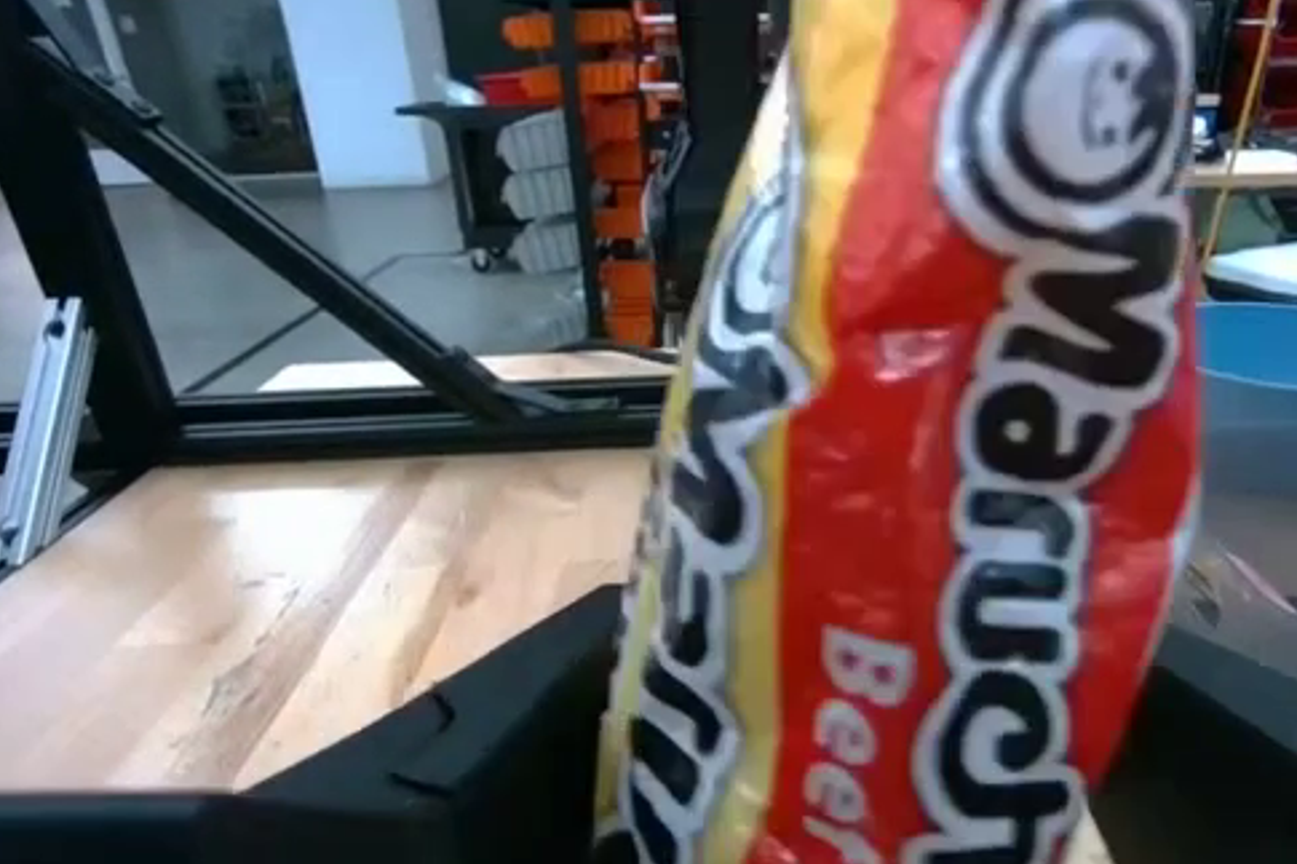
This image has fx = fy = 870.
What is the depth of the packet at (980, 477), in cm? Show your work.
True size ~ 4.2 cm
Opposite edges: (665, 422), (1195, 515)
Size in the image = sqrt((1195 - 665)**2 + (515 - 422)**2) = 538 px
Distance = focal length * true size / size in the image = 870 * 4.2 / 538 = 6.8 cm
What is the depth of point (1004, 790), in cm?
6.5
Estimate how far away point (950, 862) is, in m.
0.07
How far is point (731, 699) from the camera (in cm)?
6.8
